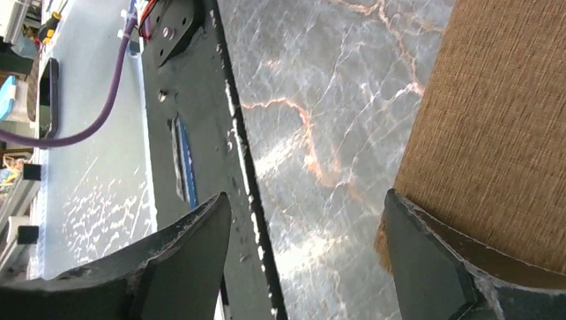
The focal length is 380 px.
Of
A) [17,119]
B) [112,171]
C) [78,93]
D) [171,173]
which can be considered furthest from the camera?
[17,119]

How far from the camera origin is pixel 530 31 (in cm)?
11.8

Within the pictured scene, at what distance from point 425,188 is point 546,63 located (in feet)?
0.185

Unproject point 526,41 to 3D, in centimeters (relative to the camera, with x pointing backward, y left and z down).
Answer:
(-11.8, -8.0, -3.9)

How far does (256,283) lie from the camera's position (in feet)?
0.711

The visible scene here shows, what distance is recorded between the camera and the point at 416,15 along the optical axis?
161mm

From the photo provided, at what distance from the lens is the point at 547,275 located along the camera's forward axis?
6.9 centimetres

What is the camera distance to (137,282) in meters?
0.072

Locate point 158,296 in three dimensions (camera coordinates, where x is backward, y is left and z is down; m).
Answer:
(-0.081, 0.026, 0.028)

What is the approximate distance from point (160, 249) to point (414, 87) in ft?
0.390

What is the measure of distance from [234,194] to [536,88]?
177mm

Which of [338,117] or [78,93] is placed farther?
[78,93]

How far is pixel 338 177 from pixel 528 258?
0.089 metres

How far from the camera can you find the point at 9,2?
112.5 cm

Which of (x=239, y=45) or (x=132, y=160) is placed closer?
(x=239, y=45)

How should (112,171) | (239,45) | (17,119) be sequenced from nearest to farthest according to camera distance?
(239,45) < (112,171) < (17,119)

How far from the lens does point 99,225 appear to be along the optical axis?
0.413 meters

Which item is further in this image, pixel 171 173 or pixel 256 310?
pixel 171 173

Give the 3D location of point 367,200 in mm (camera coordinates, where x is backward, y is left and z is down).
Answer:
(-168, -38, 18)

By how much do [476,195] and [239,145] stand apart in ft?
0.512

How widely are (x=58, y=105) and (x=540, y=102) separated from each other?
68.5 cm

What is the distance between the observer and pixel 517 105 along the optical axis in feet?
0.386

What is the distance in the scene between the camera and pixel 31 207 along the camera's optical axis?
0.687 m
